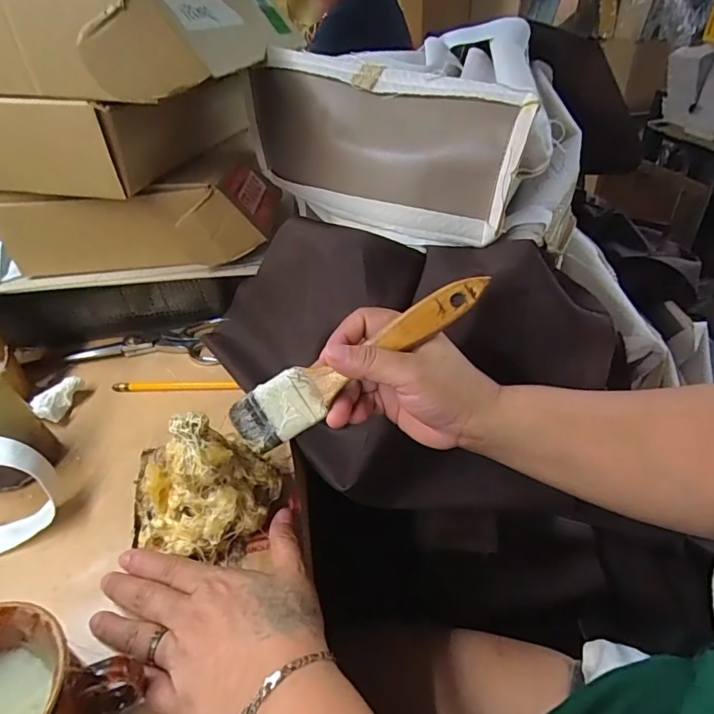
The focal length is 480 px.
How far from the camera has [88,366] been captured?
0.497m

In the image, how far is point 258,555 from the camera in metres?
0.317

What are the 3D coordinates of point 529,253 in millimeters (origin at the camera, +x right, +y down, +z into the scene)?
(121, -73, 333)

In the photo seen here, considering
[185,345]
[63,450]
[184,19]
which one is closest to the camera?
[184,19]

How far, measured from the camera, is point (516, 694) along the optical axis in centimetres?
33.9

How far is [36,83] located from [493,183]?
33.6 centimetres

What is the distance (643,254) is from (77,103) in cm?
63.9

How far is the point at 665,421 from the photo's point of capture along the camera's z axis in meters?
0.273

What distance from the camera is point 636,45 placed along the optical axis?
1684 millimetres

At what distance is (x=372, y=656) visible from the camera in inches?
16.25

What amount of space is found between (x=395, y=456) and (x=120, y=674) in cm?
21.2

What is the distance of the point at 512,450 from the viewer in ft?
0.949

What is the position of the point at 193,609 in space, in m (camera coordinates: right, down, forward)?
(-0.090, 0.139, 0.263)

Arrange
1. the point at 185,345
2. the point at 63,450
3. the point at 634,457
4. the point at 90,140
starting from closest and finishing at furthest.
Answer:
the point at 634,457, the point at 90,140, the point at 63,450, the point at 185,345

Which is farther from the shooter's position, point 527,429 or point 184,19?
point 184,19

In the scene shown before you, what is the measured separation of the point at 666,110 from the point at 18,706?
2.023 m

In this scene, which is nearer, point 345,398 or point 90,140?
point 345,398

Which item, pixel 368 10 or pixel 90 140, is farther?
pixel 368 10

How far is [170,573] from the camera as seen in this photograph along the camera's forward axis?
0.287 meters

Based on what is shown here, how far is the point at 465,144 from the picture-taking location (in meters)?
0.342

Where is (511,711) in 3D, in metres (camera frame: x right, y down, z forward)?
(0.107, 0.247, 0.331)

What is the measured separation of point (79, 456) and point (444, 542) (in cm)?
32.7
